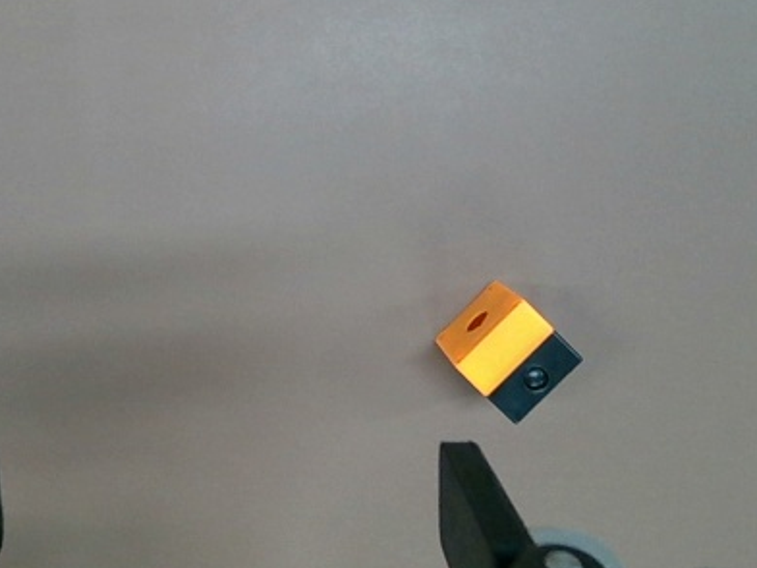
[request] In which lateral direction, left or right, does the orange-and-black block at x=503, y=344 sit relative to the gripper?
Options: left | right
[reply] right
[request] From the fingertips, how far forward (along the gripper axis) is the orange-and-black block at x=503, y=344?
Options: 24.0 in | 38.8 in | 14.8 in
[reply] 14.8 in
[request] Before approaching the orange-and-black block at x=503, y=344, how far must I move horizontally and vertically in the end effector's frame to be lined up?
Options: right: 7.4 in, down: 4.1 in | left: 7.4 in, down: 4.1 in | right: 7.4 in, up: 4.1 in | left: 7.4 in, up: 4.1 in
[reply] right: 7.4 in, down: 4.1 in
